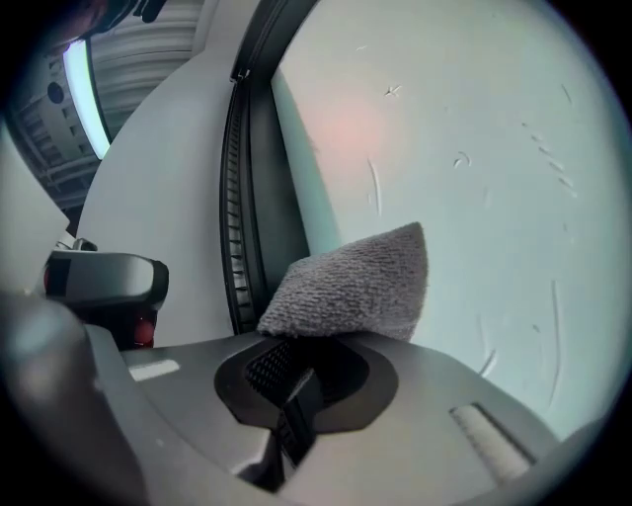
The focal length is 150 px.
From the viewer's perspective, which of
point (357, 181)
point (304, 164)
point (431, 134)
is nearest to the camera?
point (431, 134)

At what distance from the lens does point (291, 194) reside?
0.18 meters

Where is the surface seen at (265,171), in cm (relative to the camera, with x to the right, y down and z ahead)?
(-6.5, -10.2, 17.5)

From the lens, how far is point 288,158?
0.20 m

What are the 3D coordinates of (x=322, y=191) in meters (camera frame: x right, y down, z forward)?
(0.007, -0.061, 0.147)

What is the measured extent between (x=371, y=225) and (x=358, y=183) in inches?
1.42

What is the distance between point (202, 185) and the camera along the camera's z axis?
0.718 feet

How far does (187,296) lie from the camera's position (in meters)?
0.17

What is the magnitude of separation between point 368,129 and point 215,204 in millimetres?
249

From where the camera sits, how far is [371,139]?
94 mm

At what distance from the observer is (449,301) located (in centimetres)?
6.5

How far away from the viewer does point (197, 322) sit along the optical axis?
168 mm

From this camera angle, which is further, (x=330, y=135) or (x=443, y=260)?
(x=330, y=135)

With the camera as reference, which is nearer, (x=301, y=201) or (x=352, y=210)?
(x=352, y=210)

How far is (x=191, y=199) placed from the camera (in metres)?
0.20

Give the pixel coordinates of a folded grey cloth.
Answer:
(351,281)

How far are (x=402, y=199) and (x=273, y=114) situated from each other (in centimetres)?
30.4

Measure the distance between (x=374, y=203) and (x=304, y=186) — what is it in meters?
0.10
